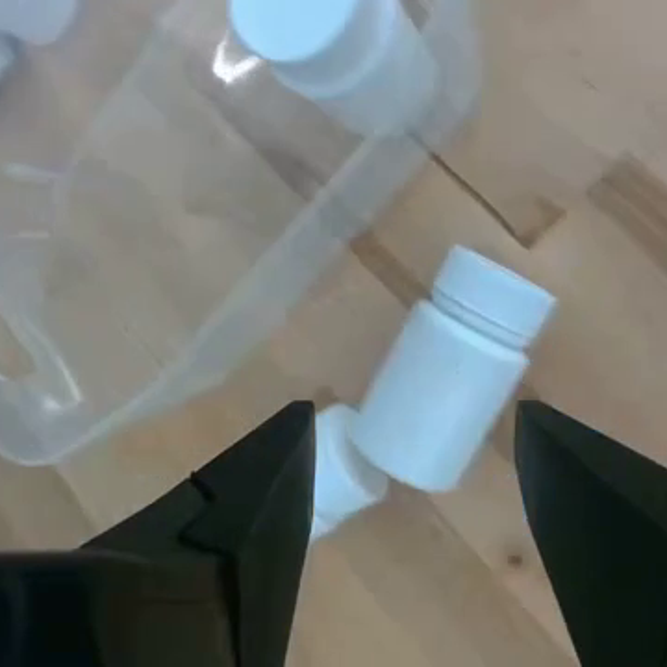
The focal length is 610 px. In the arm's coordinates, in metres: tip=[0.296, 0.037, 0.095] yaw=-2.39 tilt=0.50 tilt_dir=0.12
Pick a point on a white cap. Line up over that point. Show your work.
White cap: at (482, 295)
Going straight down, the gripper lands at: (508, 377)
Gap right in the picture ≈ -0.008 m
Gap up in the picture ≈ 0.024 m
Picture right, in the arm's axes = (cos(yaw), sin(yaw)) = (cos(-2.39), sin(-2.39)) = (-0.731, -0.683)
Picture up, in the arm's axes = (-sin(yaw), cos(yaw)) = (0.683, -0.731)
Move = gap right · picture right + gap up · picture up = -0.008 · (-0.731, -0.683) + 0.024 · (0.683, -0.731) = (0.022, -0.012) m
Goal = tip + move = (0.296, 0.037) + (0.022, -0.012) = (0.318, 0.025) m
Length of the move = √(0.022² + (-0.012)²) = 0.025 m
Already lined up (within 0.02 m)? 0.025 ≥ 0.02, so no
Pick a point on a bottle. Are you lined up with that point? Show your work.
Bottle: at (343, 49)
Going straight down, the gripper lands at: (508, 377)
Gap right in the picture ≈ -0.035 m
Gap up in the picture ≈ 0.085 m
Picture right, in the arm's axes = (cos(yaw), sin(yaw)) = (cos(-2.39), sin(-2.39)) = (-0.731, -0.683)
Picture up, in the arm's axes = (-sin(yaw), cos(yaw)) = (0.683, -0.731)
Move = gap right · picture right + gap up · picture up = -0.035 · (-0.731, -0.683) + 0.085 · (0.683, -0.731) = (0.084, -0.038) m
Goal = tip + move = (0.296, 0.037) + (0.084, -0.038) = (0.380, -0.001) m
Length of the move = √(0.084² + (-0.038)²) = 0.092 m
Lined up (within 0.02 m)? 0.092 ≥ 0.02, so no
